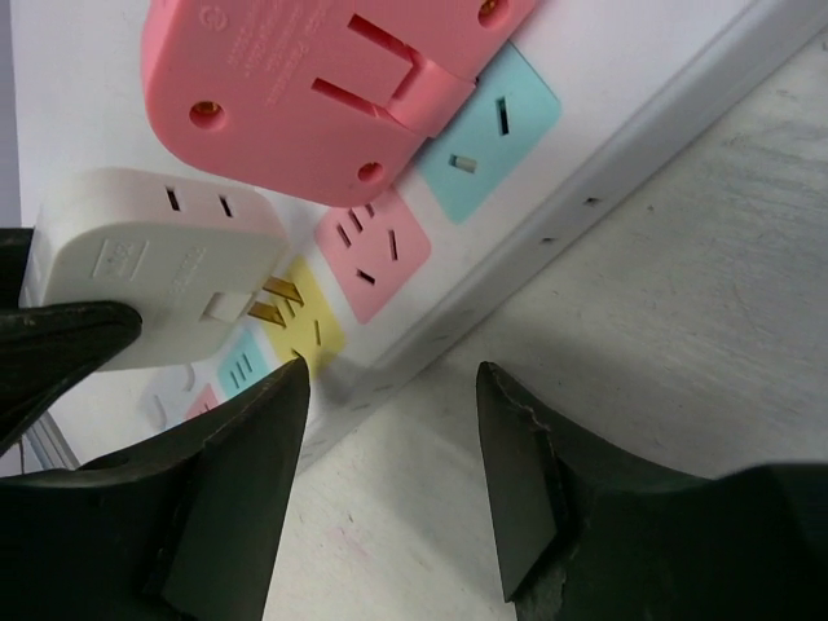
Q: Panning which way, left or right, would be sensible if you want the white plug centred in the shot?
A: left
Q: Should the gripper head right in the camera's view if it wants to get sideways closer to the white plug?
A: no
